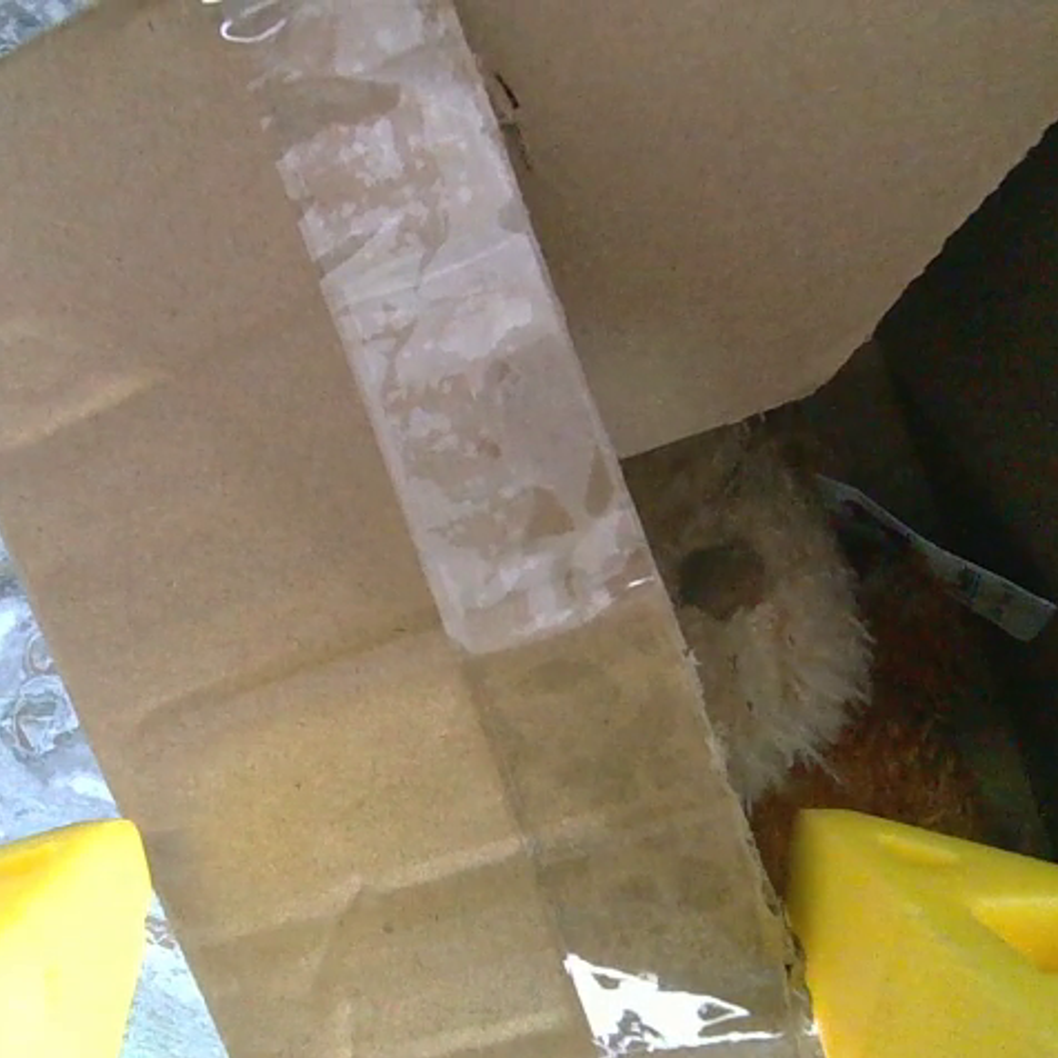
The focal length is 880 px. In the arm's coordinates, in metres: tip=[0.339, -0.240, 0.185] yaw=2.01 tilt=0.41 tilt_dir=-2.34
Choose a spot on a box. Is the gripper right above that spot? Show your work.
Box: pixel (245, 327)
Where the gripper would land: (458, 863)
Gap right in the image ≈ -0.017 m
Gap up in the image ≈ 0.055 m
Image right, in the arm's axes = (cos(yaw), sin(yaw)) = (cos(2.01), sin(2.01)) = (-0.425, 0.905)
Image up, in the arm's axes = (-sin(yaw), cos(yaw)) = (-0.905, -0.425)
Move = gap right · image right + gap up · image up = -0.017 · (-0.425, 0.905) + 0.055 · (-0.905, -0.425) = (-0.043, -0.039) m
Target = tip + move = (0.339, -0.240) + (-0.043, -0.039) = (0.296, -0.279) m
Distance to move = √((-0.043)² + (-0.039)²) = 0.058 m
Lined up (within 0.02 m)? 0.058 ≥ 0.02, so no
